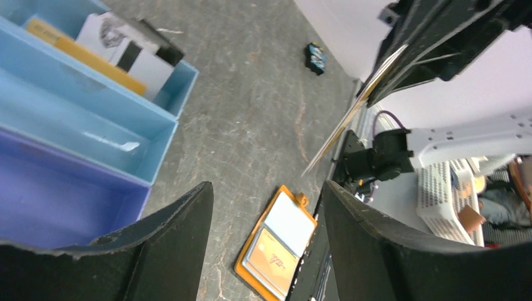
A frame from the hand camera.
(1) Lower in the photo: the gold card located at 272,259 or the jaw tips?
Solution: The gold card located at 272,259.
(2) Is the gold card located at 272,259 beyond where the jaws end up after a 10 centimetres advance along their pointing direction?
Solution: Nope.
